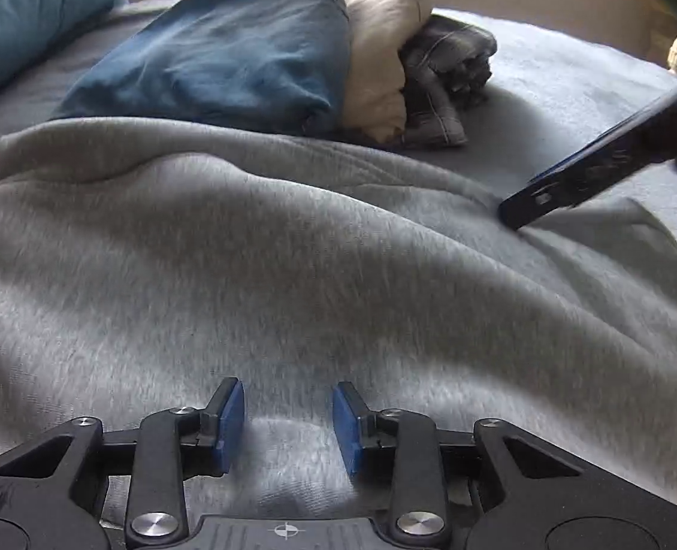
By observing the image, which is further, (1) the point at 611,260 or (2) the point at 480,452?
(1) the point at 611,260

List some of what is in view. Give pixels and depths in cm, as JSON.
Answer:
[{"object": "grey garment", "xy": [227, 267], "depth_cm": 17.8}]

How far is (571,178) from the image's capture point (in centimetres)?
19.7

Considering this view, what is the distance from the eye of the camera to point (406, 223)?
0.622 ft

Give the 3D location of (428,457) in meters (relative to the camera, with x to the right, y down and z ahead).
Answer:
(0.018, 0.035, 0.080)

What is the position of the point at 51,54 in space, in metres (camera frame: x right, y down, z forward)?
(-0.358, -0.290, 0.439)

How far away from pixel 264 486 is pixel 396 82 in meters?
0.26

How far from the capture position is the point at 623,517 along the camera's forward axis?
54 mm

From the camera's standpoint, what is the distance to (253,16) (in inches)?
12.16

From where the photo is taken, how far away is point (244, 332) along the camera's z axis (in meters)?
0.16

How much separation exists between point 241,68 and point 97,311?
0.20m

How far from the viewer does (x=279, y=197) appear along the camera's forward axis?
19.0 centimetres

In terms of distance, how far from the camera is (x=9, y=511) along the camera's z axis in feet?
0.16

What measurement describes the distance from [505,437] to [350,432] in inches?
1.60

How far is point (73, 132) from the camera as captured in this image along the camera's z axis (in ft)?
0.65

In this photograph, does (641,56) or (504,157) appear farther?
(641,56)

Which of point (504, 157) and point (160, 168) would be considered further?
point (504, 157)

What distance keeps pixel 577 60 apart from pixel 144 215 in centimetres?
72.0
